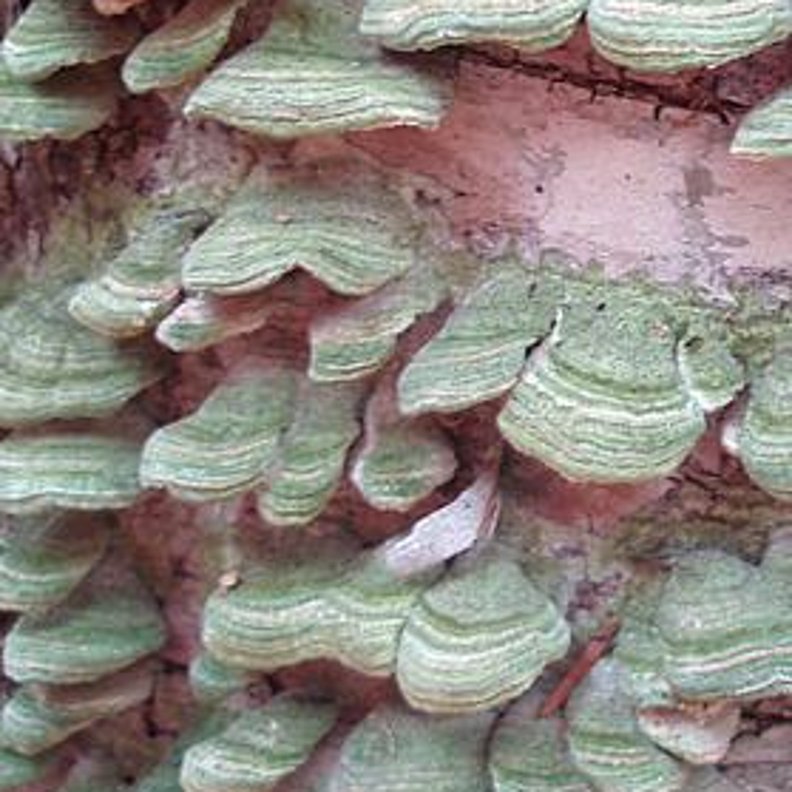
From the lens, the shelf fungus cap located at (319, 75) is about 54.7 centimeters away.
The actual distance between pixel (515, 543) and pixel (364, 756) is close to 5.3 centimeters.
The direct distance between pixel (168, 234) and the shelf fungus cap located at (319, 75) works out to 6.1 centimeters.
